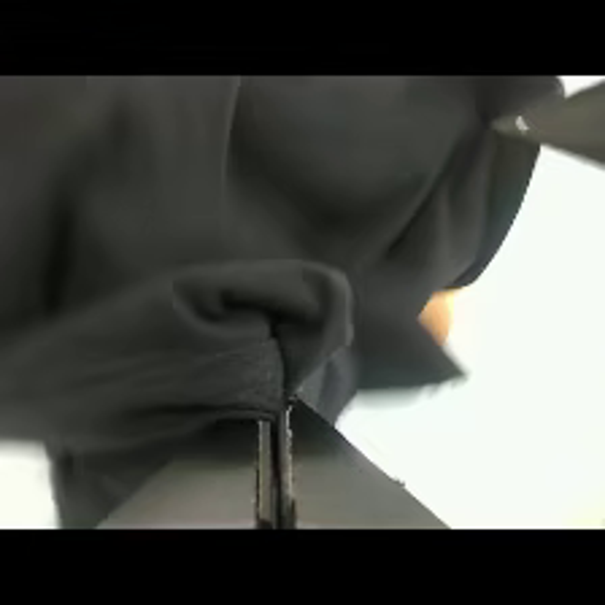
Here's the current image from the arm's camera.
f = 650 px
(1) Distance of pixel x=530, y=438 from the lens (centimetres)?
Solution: 50.0 centimetres
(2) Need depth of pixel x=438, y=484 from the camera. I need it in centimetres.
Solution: 43.9 centimetres
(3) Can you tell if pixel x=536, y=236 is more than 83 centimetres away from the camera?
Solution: no
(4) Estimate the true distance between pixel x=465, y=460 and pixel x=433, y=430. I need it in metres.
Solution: 0.043 metres
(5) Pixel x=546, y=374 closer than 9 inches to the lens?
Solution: no
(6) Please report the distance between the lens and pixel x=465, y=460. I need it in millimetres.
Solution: 456 millimetres
